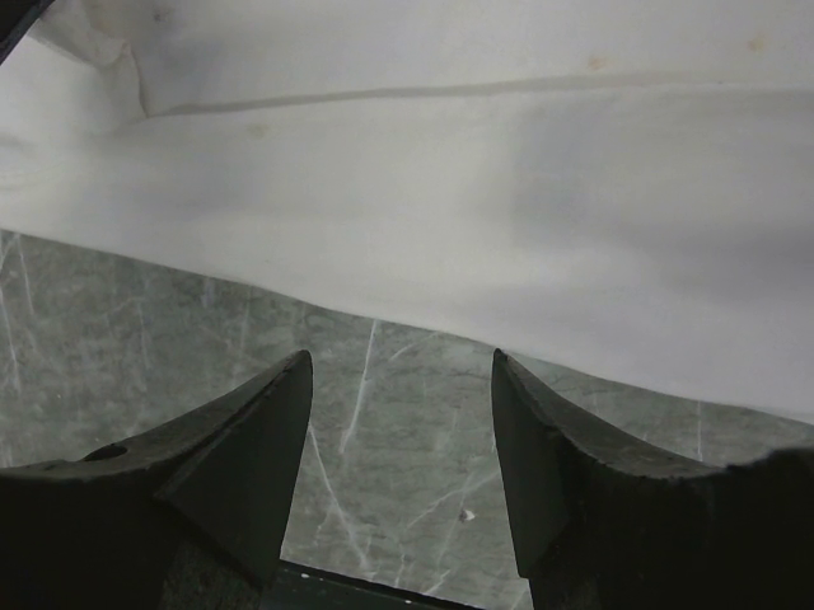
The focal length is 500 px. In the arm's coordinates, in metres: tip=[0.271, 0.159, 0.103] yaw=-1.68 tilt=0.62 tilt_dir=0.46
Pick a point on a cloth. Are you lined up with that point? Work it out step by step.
Cloth: at (569, 183)
Where the gripper would land if lowered straight down: (479, 276)
Error right in the image ≈ 0.036 m
Error up in the image ≈ 0.043 m
Image right, in the arm's axes = (cos(yaw), sin(yaw)) = (cos(-1.68), sin(-1.68)) = (-0.109, -0.994)
Image up, in the arm's axes = (-sin(yaw), cos(yaw)) = (0.994, -0.109)
Move = error right * image right + error up * image up = 0.036 * (-0.109, -0.994) + 0.043 * (0.994, -0.109) = (0.039, -0.040) m
Target = tip + move = (0.271, 0.159) + (0.039, -0.040) = (0.310, 0.119) m
Length of the move = sqrt(0.039^2 + (-0.040)^2) = 0.056 m
Lined up (within 0.02 m)? 0.056 >= 0.02, so no
